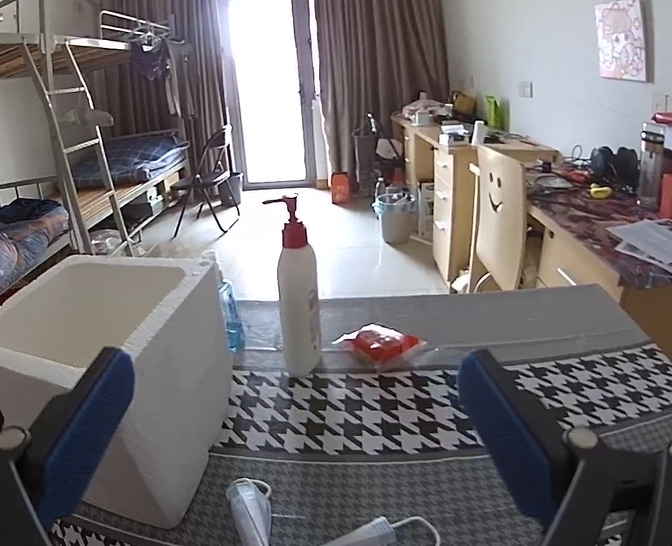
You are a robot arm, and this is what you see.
> Depth reading at the tabletop seen at 595,383? Use inches. Number only.
15
> Which one is more distant from the lens: the surface at 252,308 or the pump bottle seen at 298,296?
surface at 252,308
> Order the surface at 330,349 and the surface at 6,285 by distance to the camera: which is closest?
surface at 330,349
> Need depth of the red packet seen at 378,339 from the camera. Use inches. Number only.
18
> What's the distance from my viewpoint to the surface at 236,114? Use inches. Number only.
141
> How far from the camera would you say the surface at 216,177 is? Use inches. Number only.
117
> Which one is farther, camera-wise: the surface at 461,526 or the surface at 122,331?
surface at 122,331
> The pump bottle seen at 298,296 to the tabletop seen at 595,383, how far? Use inches. Number only.
14
